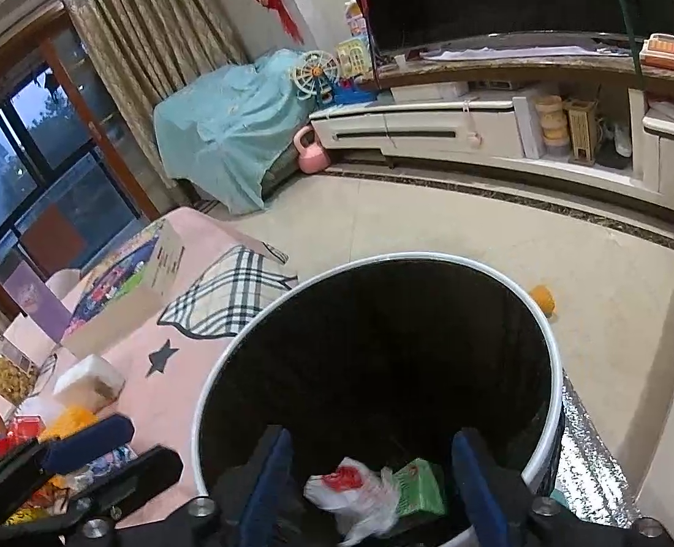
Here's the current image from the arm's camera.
Tell me which of the spot at (397,233) and the spot at (97,455) is more distant from the lens. Answer in a sentence.
Out of the spot at (397,233) and the spot at (97,455), the one further from the camera is the spot at (397,233).

What distance is the spot at (337,346) from the camera at? Answer in a sentence.
Relative to the camera, the spot at (337,346) sits at a depth of 28.0 centimetres.

distance from camera to the spot at (557,134)? Answer in a sentence.
The distance between the camera and the spot at (557,134) comes out to 97.9 centimetres.

Camera-wise, the spot at (442,323) or the spot at (279,106), which is closer? Answer in a sentence.
The spot at (442,323) and the spot at (279,106) differ in depth, and the closer of them is the spot at (442,323).

Is the spot at (357,366) out past 20 centimetres from the camera? (Y/N)
Y.

Could you tell me how far apart the spot at (357,366) and the spot at (397,233) really are? Answer in a sentence.
Measured in 3D, the distance from the spot at (357,366) to the spot at (397,233) is 101.7 centimetres.

